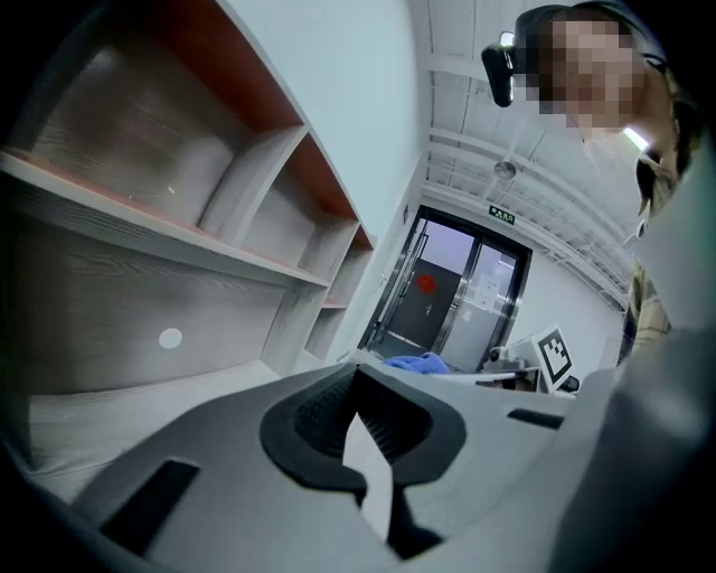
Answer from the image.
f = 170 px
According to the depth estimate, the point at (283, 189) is 0.4 meters from the camera.
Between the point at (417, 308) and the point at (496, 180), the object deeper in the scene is the point at (417, 308).
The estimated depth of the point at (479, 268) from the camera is 2.2 meters.
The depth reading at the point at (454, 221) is 2.3 meters.
